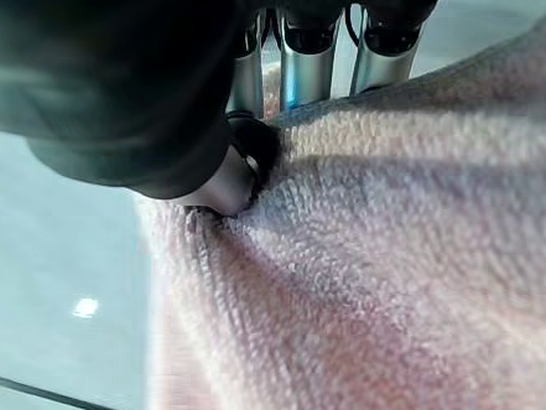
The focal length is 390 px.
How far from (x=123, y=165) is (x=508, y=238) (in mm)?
105

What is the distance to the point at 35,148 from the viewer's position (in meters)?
0.07

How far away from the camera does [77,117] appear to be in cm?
6.0

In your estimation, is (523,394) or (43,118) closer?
(43,118)

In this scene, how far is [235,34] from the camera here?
73mm

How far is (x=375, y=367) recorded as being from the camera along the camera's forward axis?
0.11 meters

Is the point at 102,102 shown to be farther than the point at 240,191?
No

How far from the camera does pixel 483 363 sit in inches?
4.30

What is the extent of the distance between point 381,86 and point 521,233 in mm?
59

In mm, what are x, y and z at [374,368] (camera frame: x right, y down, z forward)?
(29, 47, 111)

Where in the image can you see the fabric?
[451,294]

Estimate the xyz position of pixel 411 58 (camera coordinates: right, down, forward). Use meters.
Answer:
(0.040, -0.043, 0.115)

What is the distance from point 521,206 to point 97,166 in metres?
0.11

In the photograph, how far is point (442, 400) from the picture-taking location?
0.11 m

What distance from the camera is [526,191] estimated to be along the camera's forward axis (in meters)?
0.11

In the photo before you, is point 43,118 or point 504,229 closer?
point 43,118

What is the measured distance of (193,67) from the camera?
0.216 ft

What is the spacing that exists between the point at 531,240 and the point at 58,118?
12.1 cm
